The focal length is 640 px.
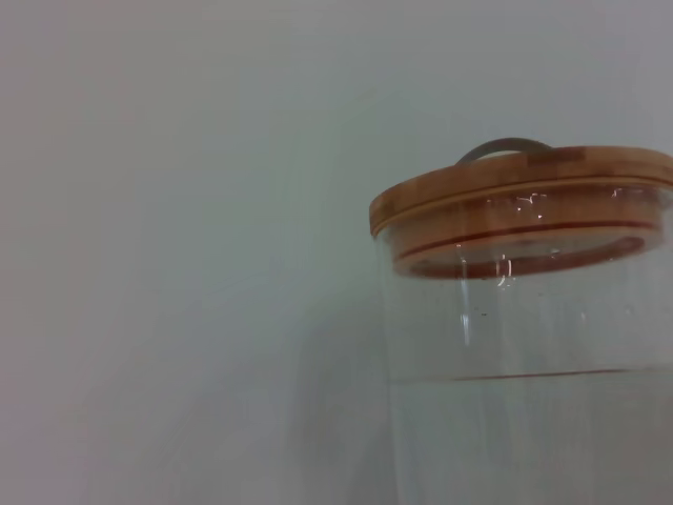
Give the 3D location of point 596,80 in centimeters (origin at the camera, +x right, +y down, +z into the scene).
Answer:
(20.0, -13.2, 48.5)

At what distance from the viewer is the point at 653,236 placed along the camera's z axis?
0.29 meters

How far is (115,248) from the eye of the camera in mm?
418

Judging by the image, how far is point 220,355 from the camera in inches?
15.98

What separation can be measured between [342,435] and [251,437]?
2.21 inches

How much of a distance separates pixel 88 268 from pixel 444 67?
0.29 meters

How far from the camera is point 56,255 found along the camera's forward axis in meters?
0.41

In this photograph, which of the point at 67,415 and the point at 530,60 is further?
the point at 530,60

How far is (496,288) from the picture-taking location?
11.76 inches

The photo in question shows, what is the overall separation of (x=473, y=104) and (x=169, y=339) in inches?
10.62

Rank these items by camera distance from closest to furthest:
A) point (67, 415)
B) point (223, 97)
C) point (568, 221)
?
point (568, 221)
point (67, 415)
point (223, 97)

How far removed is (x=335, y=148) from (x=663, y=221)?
22.4cm

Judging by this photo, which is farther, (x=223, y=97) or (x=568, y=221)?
(x=223, y=97)

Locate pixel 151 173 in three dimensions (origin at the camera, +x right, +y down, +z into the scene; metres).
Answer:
(-0.120, -0.056, 0.433)

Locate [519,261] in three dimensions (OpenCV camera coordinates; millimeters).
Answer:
(87, 2, 294)

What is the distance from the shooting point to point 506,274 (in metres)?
0.30

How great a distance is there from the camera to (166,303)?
0.41m

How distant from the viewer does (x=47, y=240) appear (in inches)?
16.38

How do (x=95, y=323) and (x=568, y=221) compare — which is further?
(x=95, y=323)

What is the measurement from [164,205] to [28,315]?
108 mm

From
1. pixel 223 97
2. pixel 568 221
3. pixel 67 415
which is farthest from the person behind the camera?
pixel 223 97

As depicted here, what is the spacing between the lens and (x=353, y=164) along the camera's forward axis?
1.468ft

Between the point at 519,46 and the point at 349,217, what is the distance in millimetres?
189
